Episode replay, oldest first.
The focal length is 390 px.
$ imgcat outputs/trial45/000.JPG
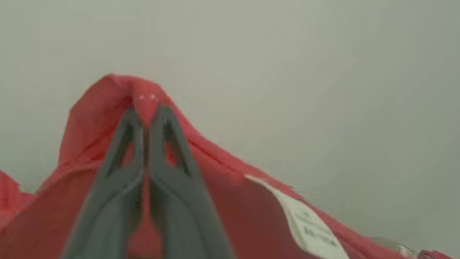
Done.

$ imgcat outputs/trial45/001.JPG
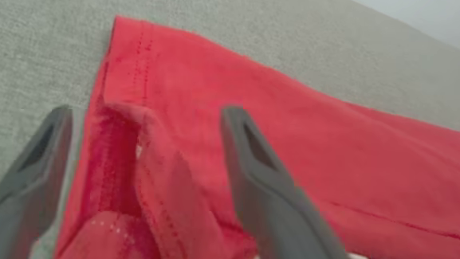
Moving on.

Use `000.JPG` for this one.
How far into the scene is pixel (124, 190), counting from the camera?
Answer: 7.8 cm
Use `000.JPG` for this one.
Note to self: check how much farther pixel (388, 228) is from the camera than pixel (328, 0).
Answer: 38.7 cm
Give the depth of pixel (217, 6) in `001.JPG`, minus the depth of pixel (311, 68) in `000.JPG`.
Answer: -31.5 cm
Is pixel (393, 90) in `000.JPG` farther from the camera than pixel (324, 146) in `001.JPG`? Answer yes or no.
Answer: Yes
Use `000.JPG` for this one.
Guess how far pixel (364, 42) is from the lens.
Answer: 60.6 cm
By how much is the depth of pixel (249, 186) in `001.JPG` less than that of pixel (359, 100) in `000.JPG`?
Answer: 57.9 cm
